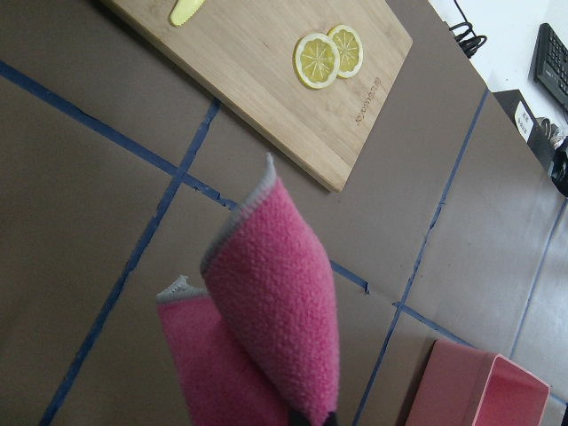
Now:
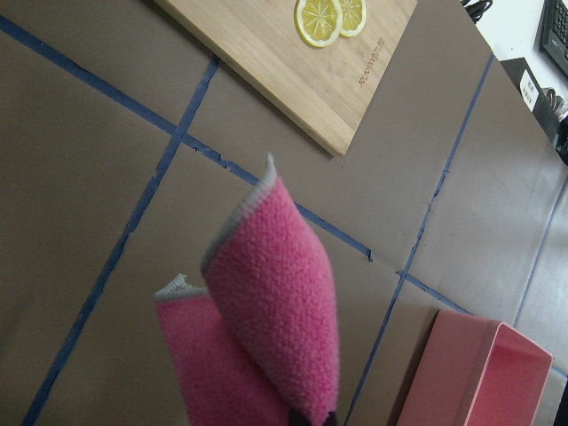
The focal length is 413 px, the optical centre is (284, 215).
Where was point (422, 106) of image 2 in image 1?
[417, 140]
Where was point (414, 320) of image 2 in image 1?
[411, 351]
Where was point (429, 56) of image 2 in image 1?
[425, 92]
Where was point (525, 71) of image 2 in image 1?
[520, 103]
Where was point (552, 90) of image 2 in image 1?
[547, 120]
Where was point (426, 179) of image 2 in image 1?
[422, 211]
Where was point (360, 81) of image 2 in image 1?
[357, 119]
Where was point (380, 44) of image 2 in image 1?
[376, 84]
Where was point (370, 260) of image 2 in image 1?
[367, 292]
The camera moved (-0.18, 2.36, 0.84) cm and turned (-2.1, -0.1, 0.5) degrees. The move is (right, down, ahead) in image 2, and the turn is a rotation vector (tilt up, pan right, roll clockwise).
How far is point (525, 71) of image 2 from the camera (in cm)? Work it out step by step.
In image 1: (520, 103)
Lens distortion: small
Without the rotation = (520, 103) rotated by (2.1, 0.1, -0.5) degrees = (522, 84)
Parallax in y = 84 - 71 = 13 px
Pixels from centre = 84 - 215 = -131 px
Depth = (focal length · move down - pixels from centre · move ahead) / parallax = (413 · 2.36 - (-131) · 0.84) / 13 = (974.68 - (-110.04)) / 13 = 1084.72 / 13 = 83.4 cm
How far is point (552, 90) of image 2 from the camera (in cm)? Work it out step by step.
In image 1: (547, 120)
Lens distortion: small
Without the rotation = (547, 120) rotated by (2.1, 0.1, -0.5) degrees = (550, 101)
Parallax in y = 101 - 90 = 11 px
Pixels from centre = 101 - 215 = -114 px
Depth = (focal length · move down - pixels from centre · move ahead) / parallax = (413 · 2.36 - (-114) · 0.84) / 11 = (974.68 - (-95.76)) / 11 = 1070.44 / 11 = 97.3 cm
